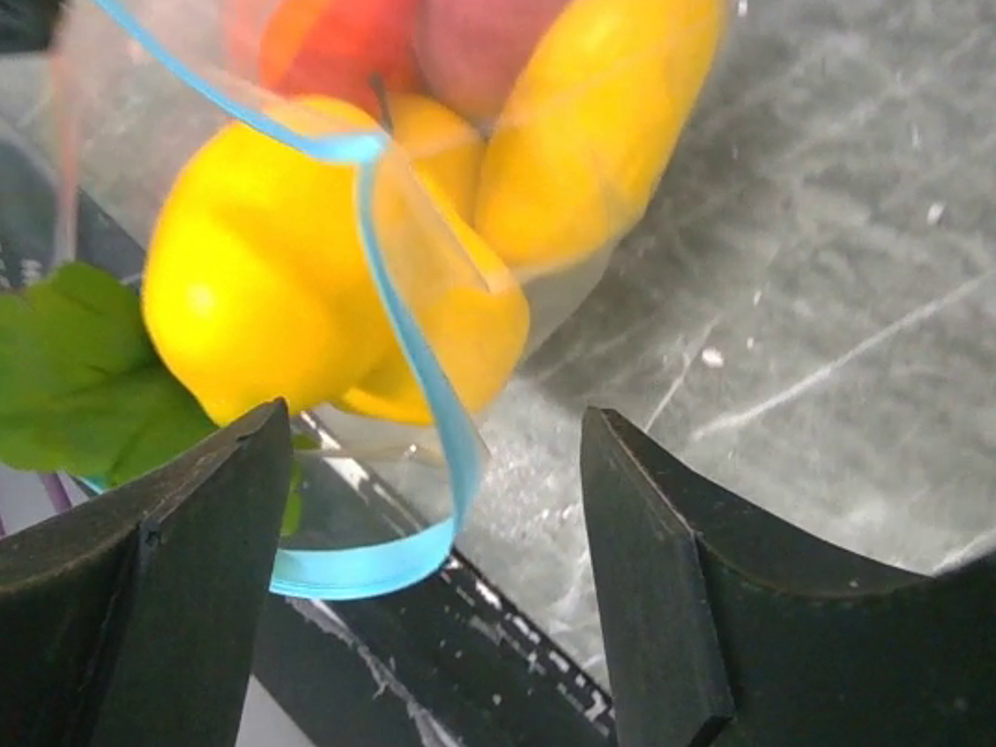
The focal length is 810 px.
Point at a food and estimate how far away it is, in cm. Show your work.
Position in the image: (608, 84)
Endpoints: (521, 74), (673, 145)
Span in pixels = sqrt((673 - 521)^2 + (145 - 74)^2) = 168 px
Real span: about 5.7 cm
Depth = focal length * real span / span in pixels = 810 * 5.7 / 168 = 27.5 cm
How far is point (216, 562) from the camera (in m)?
0.104
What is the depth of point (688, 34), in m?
0.266
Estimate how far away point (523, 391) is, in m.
0.348
